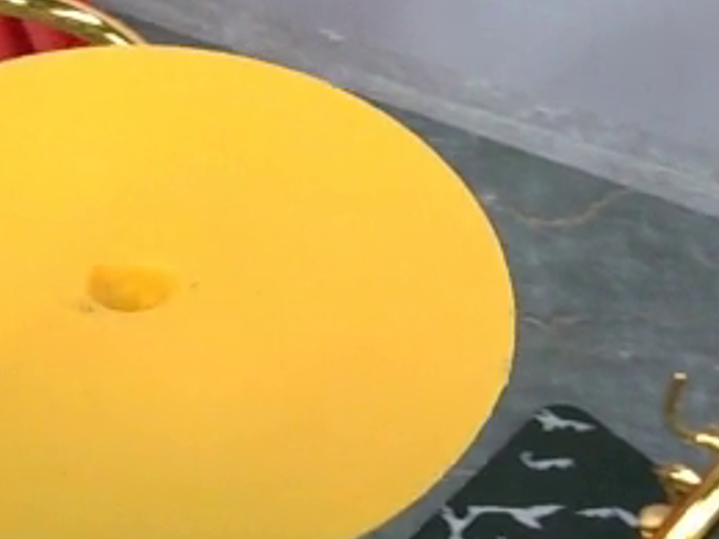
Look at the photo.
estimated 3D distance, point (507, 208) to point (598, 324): 3.0 inches
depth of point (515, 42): 22.1 inches
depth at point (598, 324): 20.7 inches
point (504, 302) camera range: 4.4 inches
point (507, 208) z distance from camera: 22.3 inches
